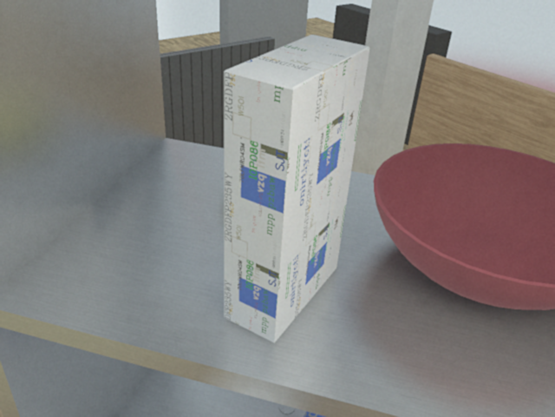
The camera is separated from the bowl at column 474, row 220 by 44.3 centimetres.
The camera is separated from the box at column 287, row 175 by 25.7 centimetres.
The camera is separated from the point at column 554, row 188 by 42.6 centimetres.
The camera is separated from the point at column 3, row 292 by 34.7 centimetres.
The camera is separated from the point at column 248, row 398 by 60.6 centimetres.
